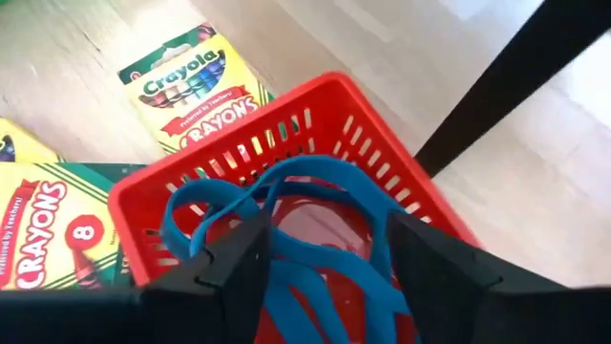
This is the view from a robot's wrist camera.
**Question:** The blue strap at (x=232, y=200): which way does the red basket at (x=327, y=118) have to move to get there, right or left?
**Answer:** left

**Question:** Relative to the photo, should the red basket at (x=327, y=118) be pushed down or up so it arrives at the blue strap at (x=232, y=200)?
**Answer:** down

